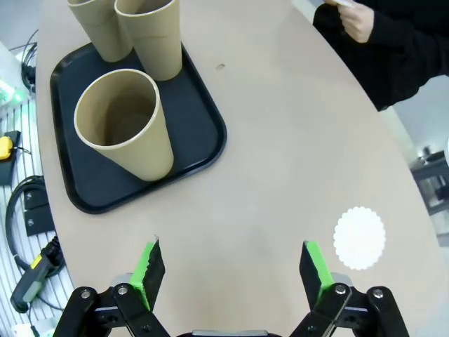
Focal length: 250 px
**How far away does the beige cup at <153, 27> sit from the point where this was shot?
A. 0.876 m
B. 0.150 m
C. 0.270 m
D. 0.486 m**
C.

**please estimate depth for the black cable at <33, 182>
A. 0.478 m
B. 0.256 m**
A.

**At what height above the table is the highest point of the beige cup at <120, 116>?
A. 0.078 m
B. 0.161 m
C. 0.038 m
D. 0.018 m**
B.

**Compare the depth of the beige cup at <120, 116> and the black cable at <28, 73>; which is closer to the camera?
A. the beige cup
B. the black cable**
A.

